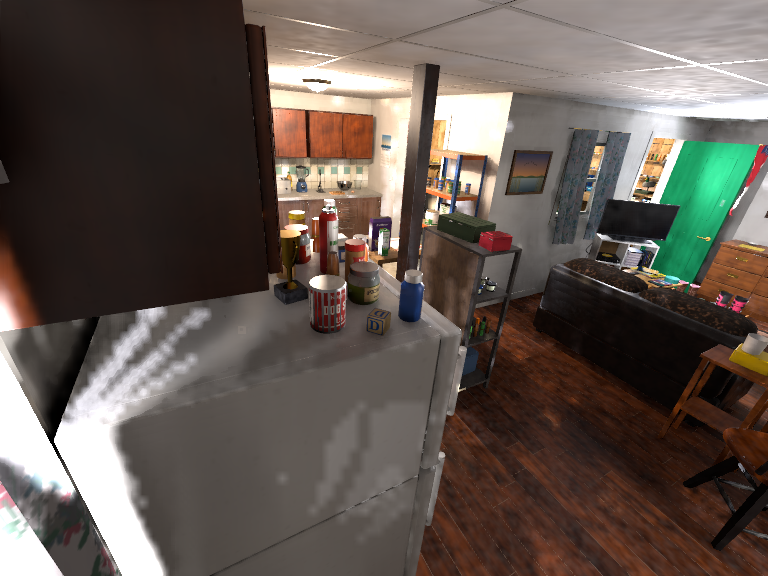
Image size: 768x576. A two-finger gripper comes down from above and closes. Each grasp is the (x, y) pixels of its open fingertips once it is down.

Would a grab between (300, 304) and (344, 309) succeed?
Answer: No

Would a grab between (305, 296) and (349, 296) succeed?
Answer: Yes

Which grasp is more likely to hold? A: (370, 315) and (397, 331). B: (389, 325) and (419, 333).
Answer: A

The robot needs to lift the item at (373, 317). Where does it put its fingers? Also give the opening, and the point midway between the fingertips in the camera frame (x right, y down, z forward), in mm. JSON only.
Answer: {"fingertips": [[365, 322], [392, 330]], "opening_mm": 60, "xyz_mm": [-11, 81, 713]}

